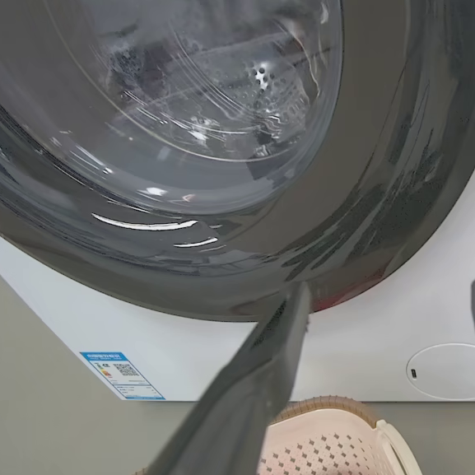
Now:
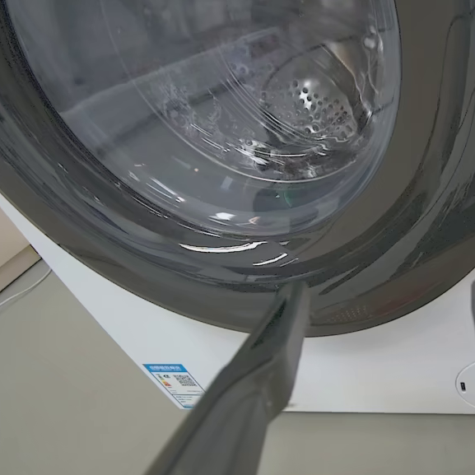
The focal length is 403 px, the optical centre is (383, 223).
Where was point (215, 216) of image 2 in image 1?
[145, 190]
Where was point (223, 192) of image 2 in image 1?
[157, 165]
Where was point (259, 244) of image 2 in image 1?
[191, 223]
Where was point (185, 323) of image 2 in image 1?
[123, 308]
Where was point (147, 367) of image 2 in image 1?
[85, 356]
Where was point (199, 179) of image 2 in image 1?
[132, 150]
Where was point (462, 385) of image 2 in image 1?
[412, 372]
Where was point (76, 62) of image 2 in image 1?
[0, 21]
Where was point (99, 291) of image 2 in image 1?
[29, 274]
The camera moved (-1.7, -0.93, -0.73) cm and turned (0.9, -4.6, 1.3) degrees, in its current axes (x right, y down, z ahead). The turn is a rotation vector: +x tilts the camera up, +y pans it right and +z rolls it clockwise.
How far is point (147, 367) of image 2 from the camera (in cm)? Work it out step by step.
In image 1: (85, 356)
Lens distortion: too large to triangulate
Depth ≈ 52.7 cm
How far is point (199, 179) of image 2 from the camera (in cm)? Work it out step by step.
In image 1: (132, 150)
Lens distortion: small
Without the rotation = (132, 150) rotated by (-0.9, 4.6, -1.3) degrees = (174, 165)
Disparity in x = 174 − 199 = -25 px
Pixels from centre = 174 − 383 = -209 px
Depth = (focal length × move right − pixels from centre × move ahead) ÷ disparity = (403 × (-1.7) − (-209) × (-0.73)) ÷ (-25) = (-685.1 − 152.57) ÷ (-25) = -837.67 ÷ (-25) = 33.5 cm
